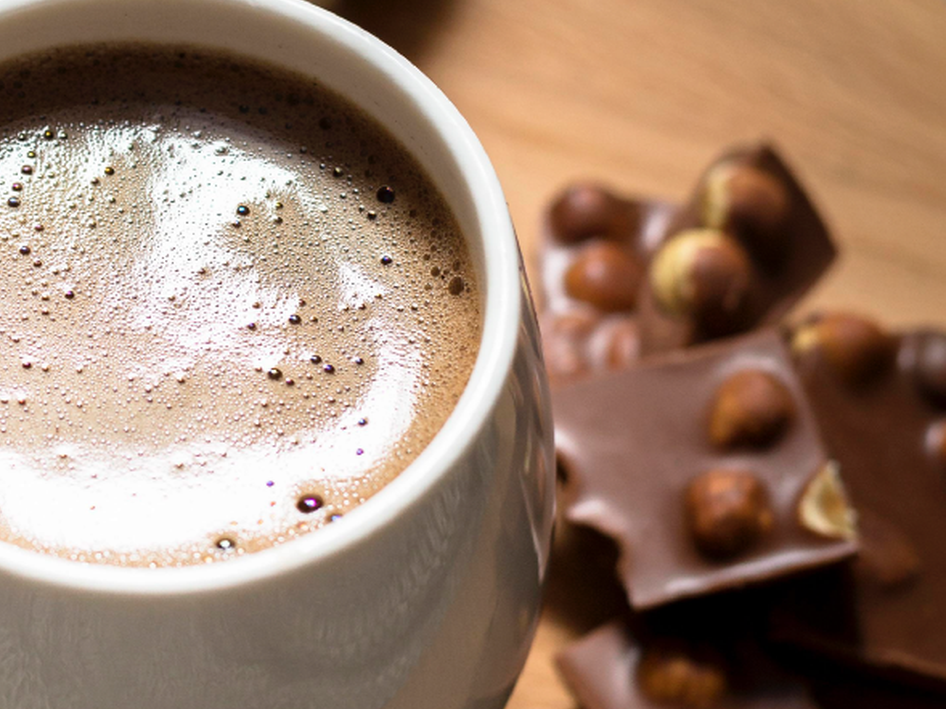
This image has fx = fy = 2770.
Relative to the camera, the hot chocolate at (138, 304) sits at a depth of 31.5 centimeters.
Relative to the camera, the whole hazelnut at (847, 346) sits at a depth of 38.1 centimeters.
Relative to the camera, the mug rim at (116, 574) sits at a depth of 27.8 centimeters.
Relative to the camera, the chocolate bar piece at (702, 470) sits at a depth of 37.0 centimeters.
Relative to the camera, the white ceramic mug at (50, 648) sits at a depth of 28.3 centimeters.
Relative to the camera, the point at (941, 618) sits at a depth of 36.3 centimeters.
